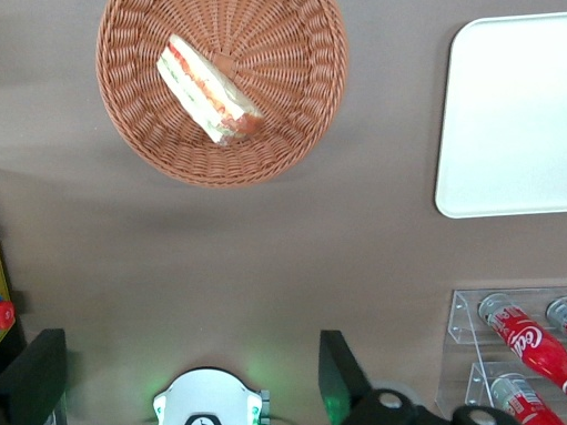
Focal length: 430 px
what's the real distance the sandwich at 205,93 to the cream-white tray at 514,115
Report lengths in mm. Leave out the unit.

418

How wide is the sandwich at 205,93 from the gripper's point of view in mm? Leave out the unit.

59

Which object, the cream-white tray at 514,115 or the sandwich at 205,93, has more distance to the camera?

cream-white tray

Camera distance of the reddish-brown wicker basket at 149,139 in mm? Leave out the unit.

555

